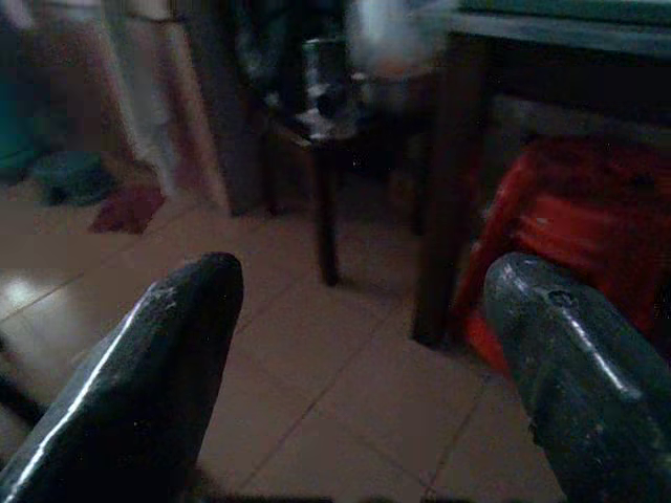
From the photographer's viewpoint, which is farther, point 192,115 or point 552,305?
point 192,115

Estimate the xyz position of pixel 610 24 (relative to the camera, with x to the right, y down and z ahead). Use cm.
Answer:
(28.1, -23.5, 43.1)

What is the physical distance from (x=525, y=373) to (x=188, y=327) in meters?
0.061

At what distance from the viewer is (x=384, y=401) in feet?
2.813

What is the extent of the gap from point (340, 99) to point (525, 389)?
82.3 cm

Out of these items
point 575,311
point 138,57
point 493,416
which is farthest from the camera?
point 138,57

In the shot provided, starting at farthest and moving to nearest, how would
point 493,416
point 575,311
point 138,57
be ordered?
point 138,57
point 493,416
point 575,311

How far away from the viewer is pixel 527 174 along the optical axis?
0.693 meters

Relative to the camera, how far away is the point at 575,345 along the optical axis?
2.71 inches

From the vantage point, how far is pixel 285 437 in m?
0.806

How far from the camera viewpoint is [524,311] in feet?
0.275

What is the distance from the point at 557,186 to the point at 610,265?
0.459ft

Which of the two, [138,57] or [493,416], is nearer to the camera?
[493,416]

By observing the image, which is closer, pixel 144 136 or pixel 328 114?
pixel 328 114

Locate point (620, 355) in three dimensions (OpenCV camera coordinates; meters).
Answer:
(0.043, 0.016, 0.064)

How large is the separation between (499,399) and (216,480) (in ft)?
1.842

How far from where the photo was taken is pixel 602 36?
417 mm

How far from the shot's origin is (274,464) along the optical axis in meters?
0.770

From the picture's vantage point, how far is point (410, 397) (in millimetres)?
863

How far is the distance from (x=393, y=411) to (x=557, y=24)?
696mm

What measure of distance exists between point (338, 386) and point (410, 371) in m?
0.157

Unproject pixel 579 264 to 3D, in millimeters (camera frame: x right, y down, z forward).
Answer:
(364, 17, 635)

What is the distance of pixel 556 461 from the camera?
7.1cm
